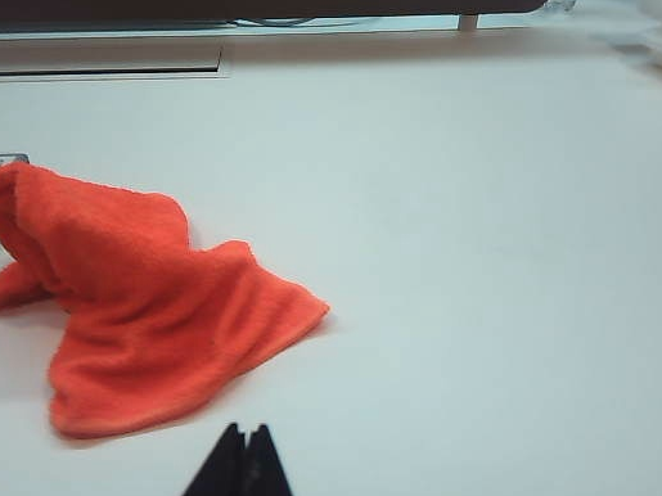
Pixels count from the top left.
Measure the sideways offset of the orange-red rag from the jaws. -> 5.5 cm to the left
How much reach is still needed along the approach axis to get level with the orange-red rag? -> around 14.4 cm
